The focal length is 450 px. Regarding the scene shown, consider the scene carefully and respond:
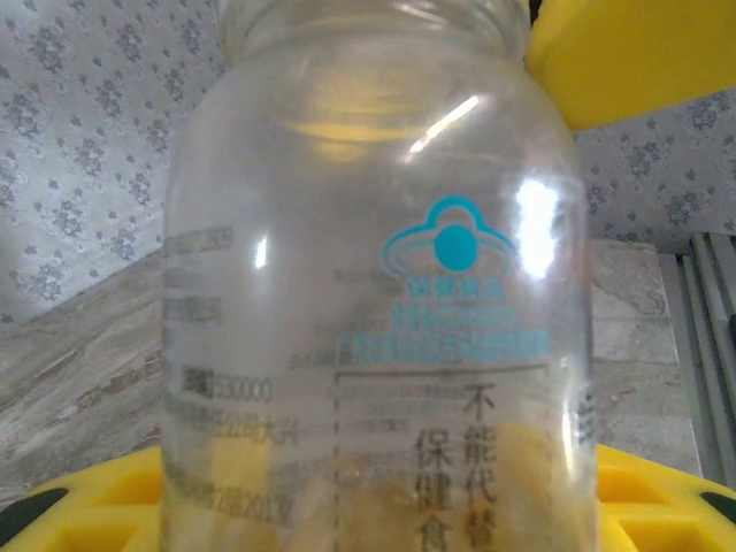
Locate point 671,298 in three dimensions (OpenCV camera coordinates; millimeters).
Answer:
(333, 24, 501)

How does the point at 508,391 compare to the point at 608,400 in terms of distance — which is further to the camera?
the point at 608,400

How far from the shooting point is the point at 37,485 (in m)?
0.346

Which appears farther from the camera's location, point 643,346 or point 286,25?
point 643,346

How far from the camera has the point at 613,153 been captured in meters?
0.612

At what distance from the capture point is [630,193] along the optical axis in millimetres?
628

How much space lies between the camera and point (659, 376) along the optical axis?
0.392 meters

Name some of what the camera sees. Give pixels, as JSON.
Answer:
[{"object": "clear amber-tinted vial", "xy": [380, 286]}]

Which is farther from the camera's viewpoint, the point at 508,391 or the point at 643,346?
the point at 643,346

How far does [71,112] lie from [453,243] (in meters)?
0.688

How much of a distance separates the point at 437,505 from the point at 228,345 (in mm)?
28

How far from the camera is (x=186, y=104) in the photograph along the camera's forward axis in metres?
0.729

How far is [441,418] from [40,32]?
2.291ft

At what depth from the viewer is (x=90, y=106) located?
0.593m

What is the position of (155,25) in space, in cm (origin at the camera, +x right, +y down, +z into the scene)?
(-32.1, -37.0, 65.8)

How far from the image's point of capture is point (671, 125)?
1.865 feet

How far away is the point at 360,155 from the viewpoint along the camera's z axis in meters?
0.053
